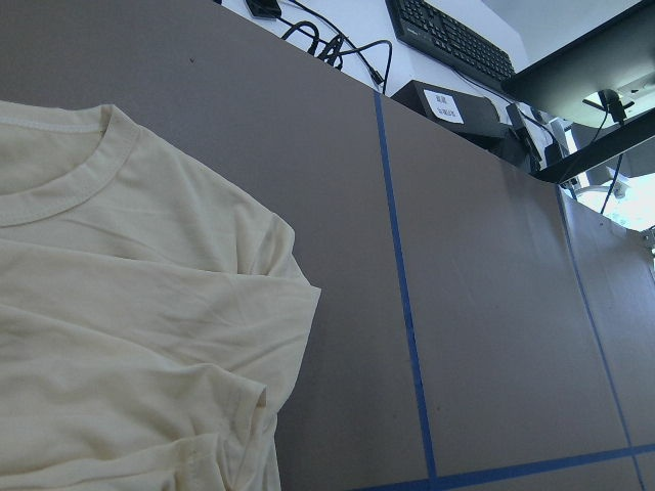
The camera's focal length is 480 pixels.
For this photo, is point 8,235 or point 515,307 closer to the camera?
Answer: point 8,235
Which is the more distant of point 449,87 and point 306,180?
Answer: point 449,87
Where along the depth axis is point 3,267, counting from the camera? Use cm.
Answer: 24.2
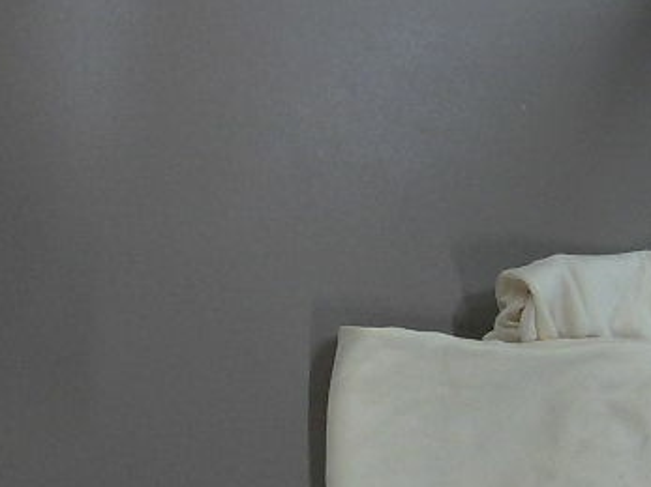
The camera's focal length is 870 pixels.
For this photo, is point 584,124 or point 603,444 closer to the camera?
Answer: point 603,444
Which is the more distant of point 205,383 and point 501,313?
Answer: point 501,313
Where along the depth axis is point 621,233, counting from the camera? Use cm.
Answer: 37.3
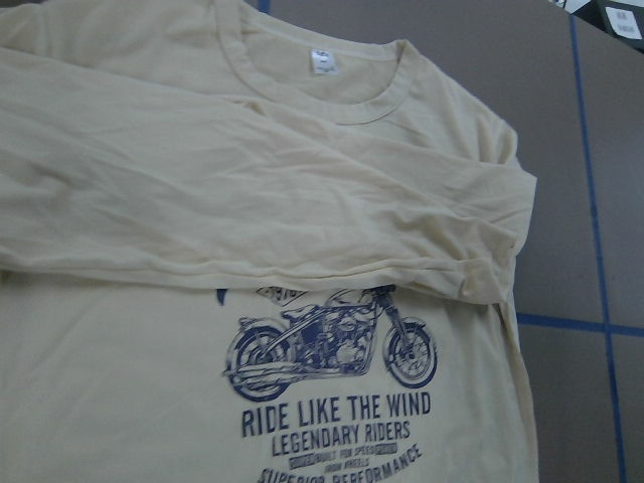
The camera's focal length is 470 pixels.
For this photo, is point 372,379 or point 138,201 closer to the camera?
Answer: point 138,201
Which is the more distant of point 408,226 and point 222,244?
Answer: point 408,226
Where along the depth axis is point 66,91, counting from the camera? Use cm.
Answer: 29.1
